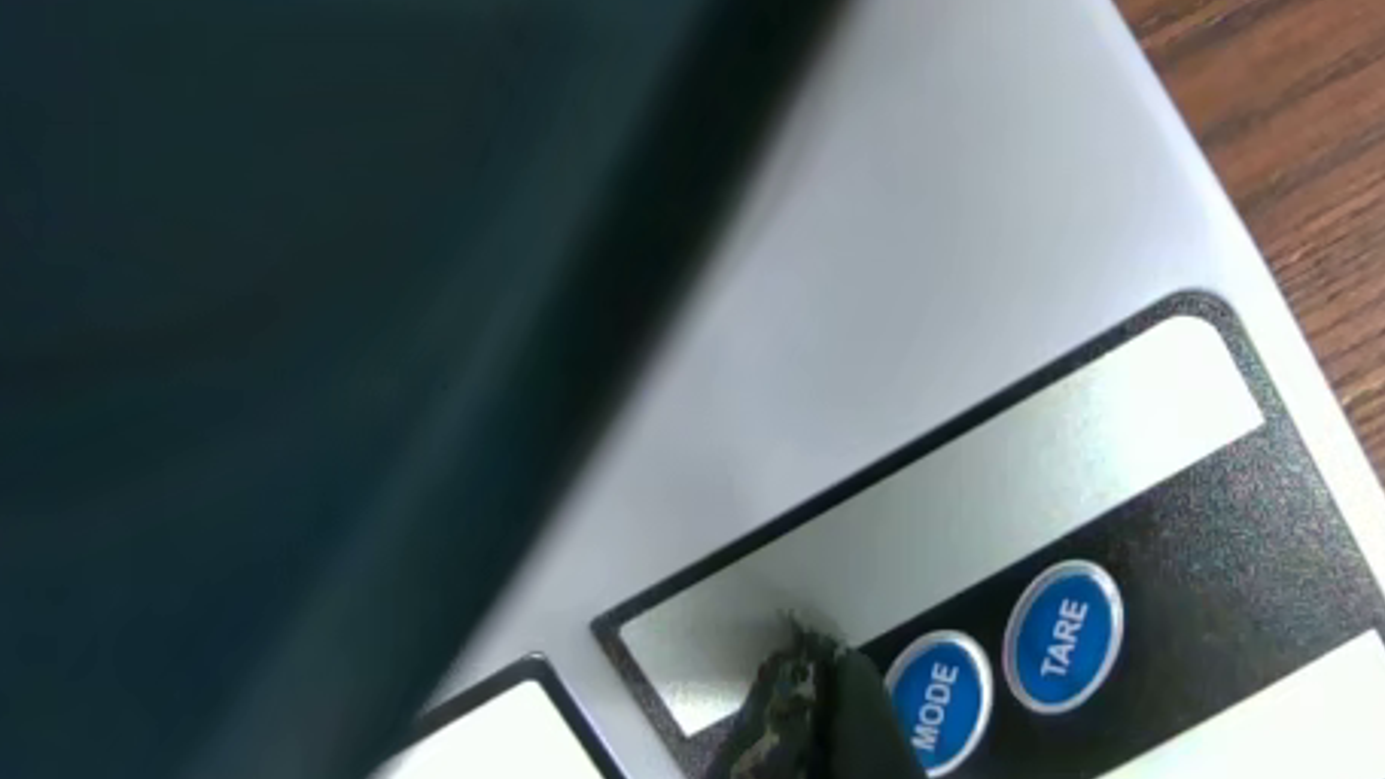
Q: Was the camera aimed too far right to have the round blue button at (1063, 628) centred?
A: no
Q: Which way, right or left, is the wrong direction to pan the camera to centre the round blue button at (1063, 628)?
A: left
